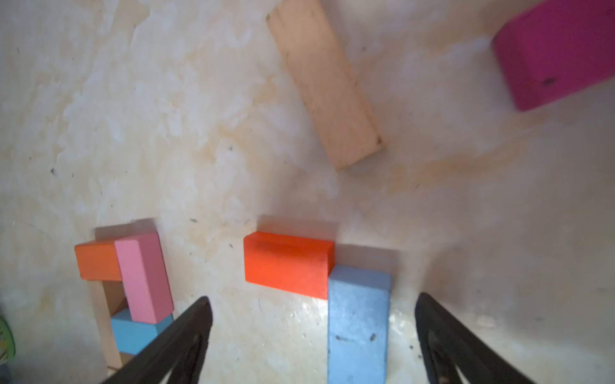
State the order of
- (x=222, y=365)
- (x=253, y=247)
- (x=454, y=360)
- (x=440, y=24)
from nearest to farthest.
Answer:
(x=454, y=360) < (x=440, y=24) < (x=253, y=247) < (x=222, y=365)

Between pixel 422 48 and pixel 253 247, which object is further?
pixel 253 247

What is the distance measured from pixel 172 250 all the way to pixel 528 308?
20.8 centimetres

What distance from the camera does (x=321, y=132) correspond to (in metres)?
0.10

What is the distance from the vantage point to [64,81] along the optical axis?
0.610ft

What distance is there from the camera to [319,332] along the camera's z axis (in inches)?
4.95

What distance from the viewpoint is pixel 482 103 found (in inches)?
3.41

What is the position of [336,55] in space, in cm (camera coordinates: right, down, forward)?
(1.1, -5.2, 9.1)

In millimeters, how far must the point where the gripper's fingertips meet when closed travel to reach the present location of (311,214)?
44

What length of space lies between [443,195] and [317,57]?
7.9cm

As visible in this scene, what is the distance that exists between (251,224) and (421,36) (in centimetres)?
12.3

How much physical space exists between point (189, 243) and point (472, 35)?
19.1cm

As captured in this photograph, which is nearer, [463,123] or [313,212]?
[463,123]

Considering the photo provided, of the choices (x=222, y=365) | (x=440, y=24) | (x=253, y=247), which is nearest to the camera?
(x=440, y=24)

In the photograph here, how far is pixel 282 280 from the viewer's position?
4.54 inches

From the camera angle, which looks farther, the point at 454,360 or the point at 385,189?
the point at 385,189

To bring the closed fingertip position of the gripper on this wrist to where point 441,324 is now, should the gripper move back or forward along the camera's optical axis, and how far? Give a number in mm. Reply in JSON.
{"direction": "back", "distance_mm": 21}

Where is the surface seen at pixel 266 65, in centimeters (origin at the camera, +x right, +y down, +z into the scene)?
(-2.3, -6.3, 11.8)

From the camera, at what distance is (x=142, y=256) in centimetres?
15.4

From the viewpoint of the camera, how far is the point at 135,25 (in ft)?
0.49

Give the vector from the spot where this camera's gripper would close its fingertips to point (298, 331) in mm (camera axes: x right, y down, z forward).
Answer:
(-7, 30, 36)

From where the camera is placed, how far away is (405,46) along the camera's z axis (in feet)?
0.31

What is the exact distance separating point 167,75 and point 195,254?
0.12 m

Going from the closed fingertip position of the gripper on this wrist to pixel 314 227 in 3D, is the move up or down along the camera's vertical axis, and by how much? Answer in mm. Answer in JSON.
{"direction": "up", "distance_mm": 31}

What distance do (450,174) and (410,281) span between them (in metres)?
0.05

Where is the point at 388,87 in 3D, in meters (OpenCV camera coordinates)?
(0.036, -0.043, 0.098)

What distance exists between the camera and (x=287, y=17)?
0.10 m
